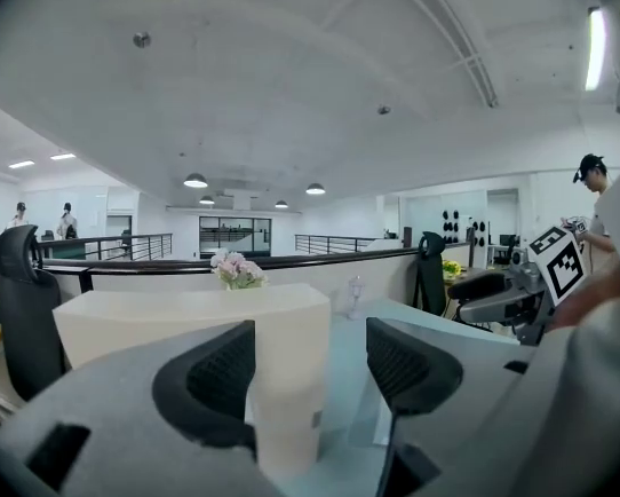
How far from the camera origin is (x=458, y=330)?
0.523m

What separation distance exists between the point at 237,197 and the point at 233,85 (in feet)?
13.885

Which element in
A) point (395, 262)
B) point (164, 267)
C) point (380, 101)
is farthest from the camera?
point (380, 101)

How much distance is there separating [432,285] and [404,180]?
3082mm

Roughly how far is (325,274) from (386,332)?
697mm

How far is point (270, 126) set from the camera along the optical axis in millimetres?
3133

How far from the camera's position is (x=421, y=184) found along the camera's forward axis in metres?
2.942

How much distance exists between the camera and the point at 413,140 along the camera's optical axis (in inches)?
112.48

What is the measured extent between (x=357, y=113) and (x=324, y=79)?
107.6 cm

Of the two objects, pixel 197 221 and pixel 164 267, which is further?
pixel 197 221

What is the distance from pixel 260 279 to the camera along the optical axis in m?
0.515

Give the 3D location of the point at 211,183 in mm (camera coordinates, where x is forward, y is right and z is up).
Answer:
(5249, -3470, 2223)

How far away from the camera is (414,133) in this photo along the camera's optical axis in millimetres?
2799

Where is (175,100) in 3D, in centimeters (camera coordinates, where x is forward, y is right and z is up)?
(181.6, -228.2, 245.4)

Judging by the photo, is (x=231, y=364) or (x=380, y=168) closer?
(x=231, y=364)

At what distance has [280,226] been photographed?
7665mm

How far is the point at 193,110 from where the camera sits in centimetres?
220.7

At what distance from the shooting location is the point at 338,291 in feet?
2.664

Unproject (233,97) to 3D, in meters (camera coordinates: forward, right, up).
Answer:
(2.182, -1.321, 2.579)

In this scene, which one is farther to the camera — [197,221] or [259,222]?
[259,222]

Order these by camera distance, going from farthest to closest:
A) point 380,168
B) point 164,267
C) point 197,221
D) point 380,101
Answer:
1. point 197,221
2. point 380,168
3. point 380,101
4. point 164,267

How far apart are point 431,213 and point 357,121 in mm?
3360

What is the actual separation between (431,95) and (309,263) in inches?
141.87
